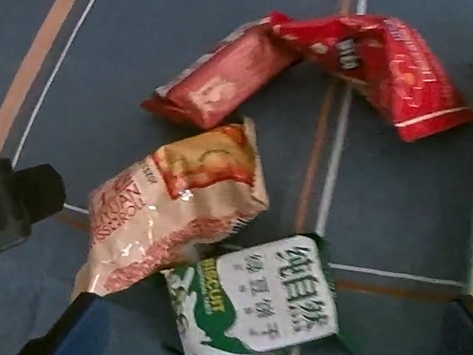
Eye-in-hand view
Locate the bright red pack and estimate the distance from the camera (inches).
x=389, y=75, 5.7 inches

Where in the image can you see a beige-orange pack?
x=177, y=205

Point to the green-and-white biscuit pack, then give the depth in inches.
x=258, y=299, 5.9 inches

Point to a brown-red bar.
x=226, y=81

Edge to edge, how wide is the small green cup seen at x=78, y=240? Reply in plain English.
I can't find the small green cup in this picture.

